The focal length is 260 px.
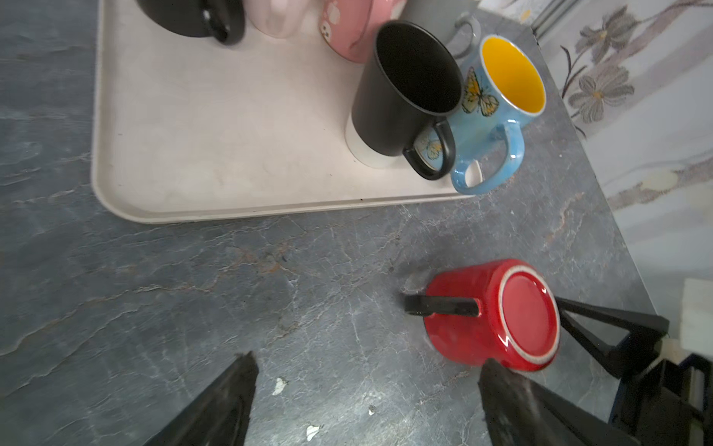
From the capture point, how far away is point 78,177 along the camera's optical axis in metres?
0.194

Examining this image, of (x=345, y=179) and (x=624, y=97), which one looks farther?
(x=624, y=97)

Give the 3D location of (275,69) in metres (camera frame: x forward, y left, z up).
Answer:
(0.278, 0.085, 0.153)

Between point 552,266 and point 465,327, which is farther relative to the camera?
point 552,266

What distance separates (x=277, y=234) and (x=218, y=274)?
5.4 cm

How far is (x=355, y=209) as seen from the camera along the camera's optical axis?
0.879 feet

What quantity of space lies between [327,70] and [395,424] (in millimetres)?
347

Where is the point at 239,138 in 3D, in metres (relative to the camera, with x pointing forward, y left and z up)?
(0.242, 0.108, 0.073)

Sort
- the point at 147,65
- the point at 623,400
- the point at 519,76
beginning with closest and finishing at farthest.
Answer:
the point at 623,400 → the point at 147,65 → the point at 519,76

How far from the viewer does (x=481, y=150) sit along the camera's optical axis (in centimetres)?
26.6

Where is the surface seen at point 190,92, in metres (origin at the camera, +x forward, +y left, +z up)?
(0.238, 0.148, 0.110)

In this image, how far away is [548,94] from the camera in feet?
1.639

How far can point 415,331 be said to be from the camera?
25.2 centimetres

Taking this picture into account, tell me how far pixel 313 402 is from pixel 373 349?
62 millimetres

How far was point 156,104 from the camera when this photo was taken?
0.225 meters

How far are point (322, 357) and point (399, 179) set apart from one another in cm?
19.0

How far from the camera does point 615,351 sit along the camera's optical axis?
0.704 feet

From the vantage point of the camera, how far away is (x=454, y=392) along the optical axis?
24.8 cm

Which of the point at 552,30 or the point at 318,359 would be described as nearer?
the point at 318,359

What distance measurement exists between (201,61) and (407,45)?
19.5cm

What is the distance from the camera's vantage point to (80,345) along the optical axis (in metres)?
0.170

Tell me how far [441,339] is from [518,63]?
0.272 m

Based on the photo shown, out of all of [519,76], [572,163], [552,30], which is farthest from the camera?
[552,30]
